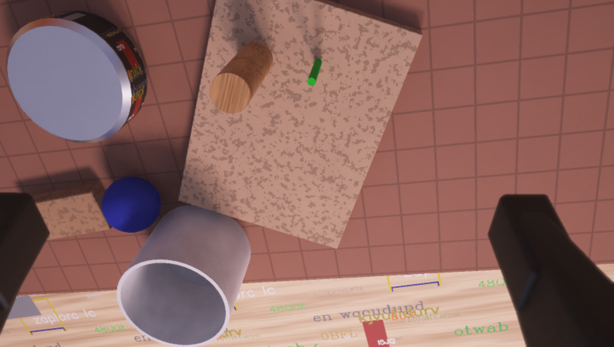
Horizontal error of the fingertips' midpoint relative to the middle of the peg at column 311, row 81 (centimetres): 3.4 cm
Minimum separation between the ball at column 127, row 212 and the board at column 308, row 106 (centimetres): 1.3 cm
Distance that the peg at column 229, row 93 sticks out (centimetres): 7.0 cm
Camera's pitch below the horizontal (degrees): 61 degrees
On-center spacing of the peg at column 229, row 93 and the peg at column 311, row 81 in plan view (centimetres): 4.1 cm
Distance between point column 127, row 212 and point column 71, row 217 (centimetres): 7.0 cm
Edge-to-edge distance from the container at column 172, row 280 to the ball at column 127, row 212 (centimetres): 0.5 cm
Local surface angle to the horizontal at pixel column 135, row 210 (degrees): 36 degrees
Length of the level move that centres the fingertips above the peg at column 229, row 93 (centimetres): 6.0 cm
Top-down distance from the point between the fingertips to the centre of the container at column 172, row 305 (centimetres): 22.2 cm
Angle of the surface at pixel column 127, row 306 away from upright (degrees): 1 degree
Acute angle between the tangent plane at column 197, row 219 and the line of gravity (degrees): 0 degrees
